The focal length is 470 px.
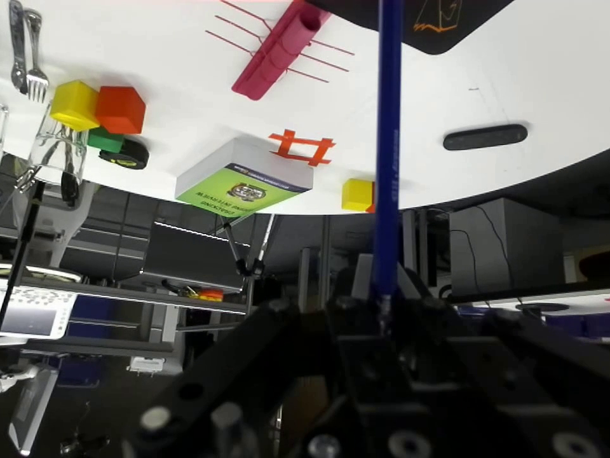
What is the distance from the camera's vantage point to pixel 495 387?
0.297 ft

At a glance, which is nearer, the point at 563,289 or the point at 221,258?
the point at 563,289

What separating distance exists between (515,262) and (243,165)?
7.929ft

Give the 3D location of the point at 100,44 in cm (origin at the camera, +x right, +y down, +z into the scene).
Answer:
(-25.5, -22.9, 56.7)

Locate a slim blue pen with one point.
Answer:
(387,140)

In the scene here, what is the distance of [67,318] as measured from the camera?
227.1 centimetres

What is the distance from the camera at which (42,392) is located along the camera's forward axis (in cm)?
244.4

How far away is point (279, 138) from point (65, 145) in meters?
0.329

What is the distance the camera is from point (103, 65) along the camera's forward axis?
1.988ft

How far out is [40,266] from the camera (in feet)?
6.093

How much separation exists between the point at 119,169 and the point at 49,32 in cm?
42.0

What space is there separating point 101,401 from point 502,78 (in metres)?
5.310

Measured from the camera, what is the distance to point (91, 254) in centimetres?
355.3

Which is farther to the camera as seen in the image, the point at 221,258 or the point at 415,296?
the point at 221,258

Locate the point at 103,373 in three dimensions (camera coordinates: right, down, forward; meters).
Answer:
(-2.130, 1.532, 4.819)

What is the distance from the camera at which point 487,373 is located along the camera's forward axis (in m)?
0.095

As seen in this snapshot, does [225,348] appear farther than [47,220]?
No

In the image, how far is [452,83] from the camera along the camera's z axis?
1.943ft
